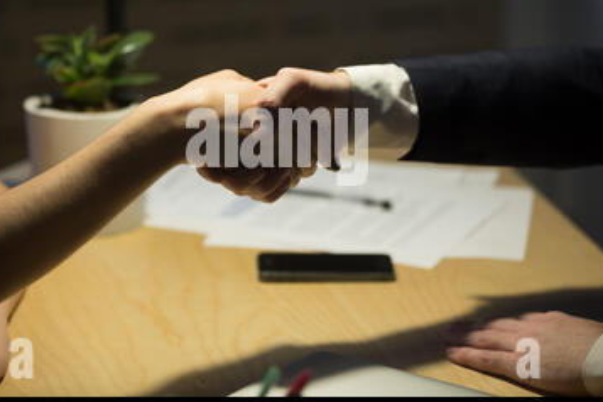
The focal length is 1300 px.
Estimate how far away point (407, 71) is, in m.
1.276
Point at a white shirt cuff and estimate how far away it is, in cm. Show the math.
Pixel: (385, 107)
Opposite edges: (370, 65), (402, 156)
Apparent size = sqrt((402 - 370)^2 + (156 - 65)^2) = 96 px
Actual size: about 9.4 cm
Depth = focal length * actual size / apparent size = 1300 * 9.4 / 96 = 127.3 cm
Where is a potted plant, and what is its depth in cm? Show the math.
Pixel: (85, 100)
Opposite edges: (92, 27), (102, 232)
Apparent size = sqrt((102 - 92)^2 + (232 - 27)^2) = 205 px
Actual size: about 22.6 cm
Depth = focal length * actual size / apparent size = 1300 * 22.6 / 205 = 143.3 cm
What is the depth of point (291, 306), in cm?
127.2
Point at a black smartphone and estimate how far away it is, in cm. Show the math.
Pixel: (323, 267)
Opposite edges: (259, 266), (394, 271)
Apparent size = sqrt((394 - 259)^2 + (271 - 266)^2) = 135 px
Actual size: about 13.9 cm
Depth = focal length * actual size / apparent size = 1300 * 13.9 / 135 = 133.9 cm
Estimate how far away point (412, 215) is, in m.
1.492
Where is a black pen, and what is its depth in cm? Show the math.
Pixel: (345, 196)
Opposite edges: (287, 191), (392, 205)
Apparent size = sqrt((392 - 287)^2 + (205 - 191)^2) = 106 px
Actual size: about 12.3 cm
Depth = focal length * actual size / apparent size = 1300 * 12.3 / 106 = 150.8 cm
